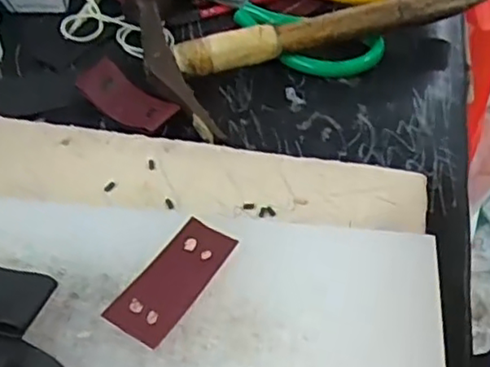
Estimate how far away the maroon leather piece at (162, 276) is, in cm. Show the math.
Opposite edges: (213, 229), (125, 333)
Physical span ≈ 5.8 cm
Span in the image = √((213 − 125)² + (333 − 229)²) = 136 px
Focal length ≈ 650 px
Distance from the camera = focal length × physical span ÷ span in the image = 650 × 5.8 ÷ 136 = 27.7 cm
